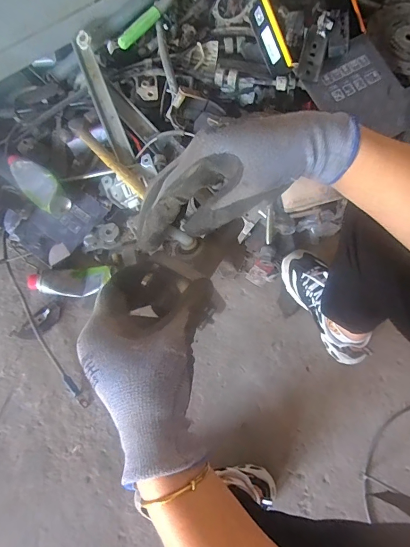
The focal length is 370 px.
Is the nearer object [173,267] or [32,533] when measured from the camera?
[173,267]

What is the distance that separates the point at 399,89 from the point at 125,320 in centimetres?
87.2

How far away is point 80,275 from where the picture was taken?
85.7cm

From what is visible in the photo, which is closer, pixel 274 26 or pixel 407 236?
pixel 407 236

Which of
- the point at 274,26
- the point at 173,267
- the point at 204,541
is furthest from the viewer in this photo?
the point at 274,26

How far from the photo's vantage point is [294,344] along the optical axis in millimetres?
814

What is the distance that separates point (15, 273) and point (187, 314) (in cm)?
74.6

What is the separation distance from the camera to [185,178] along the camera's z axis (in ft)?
0.89

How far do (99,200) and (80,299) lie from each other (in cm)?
23.5

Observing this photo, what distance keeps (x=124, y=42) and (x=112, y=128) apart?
0.704 feet

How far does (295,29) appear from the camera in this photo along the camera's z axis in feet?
2.60

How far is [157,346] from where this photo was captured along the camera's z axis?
0.25 metres

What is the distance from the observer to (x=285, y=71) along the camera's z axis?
2.726 feet

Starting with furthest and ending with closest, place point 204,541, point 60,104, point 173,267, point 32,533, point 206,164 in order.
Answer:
point 60,104 → point 32,533 → point 173,267 → point 206,164 → point 204,541

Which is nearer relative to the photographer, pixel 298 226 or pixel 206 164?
pixel 206 164

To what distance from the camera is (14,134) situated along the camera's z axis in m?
0.94

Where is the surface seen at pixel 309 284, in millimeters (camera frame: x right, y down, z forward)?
(216, 22, 761)

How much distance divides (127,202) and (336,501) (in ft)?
2.50

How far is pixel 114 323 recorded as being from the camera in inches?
10.23

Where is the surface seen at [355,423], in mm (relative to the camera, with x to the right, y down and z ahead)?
(311, 310, 755)

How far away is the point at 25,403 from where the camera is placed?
78.8cm

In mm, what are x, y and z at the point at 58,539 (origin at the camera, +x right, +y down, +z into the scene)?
(-282, 512, 706)

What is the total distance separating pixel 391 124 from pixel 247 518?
34.55 inches
